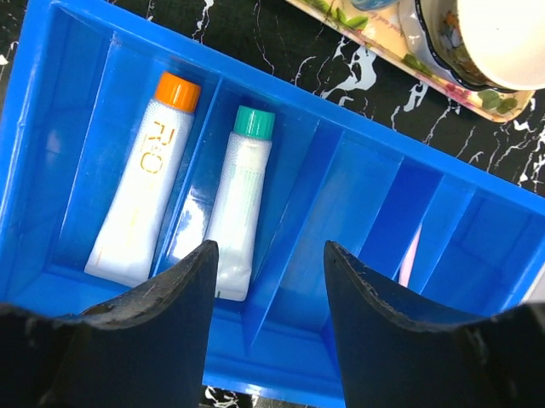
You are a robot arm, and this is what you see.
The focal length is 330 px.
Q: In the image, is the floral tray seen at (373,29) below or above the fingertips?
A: above
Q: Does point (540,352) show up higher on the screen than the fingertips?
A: no
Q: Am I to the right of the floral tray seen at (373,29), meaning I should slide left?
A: no
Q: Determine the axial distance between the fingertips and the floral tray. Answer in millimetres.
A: 187 mm
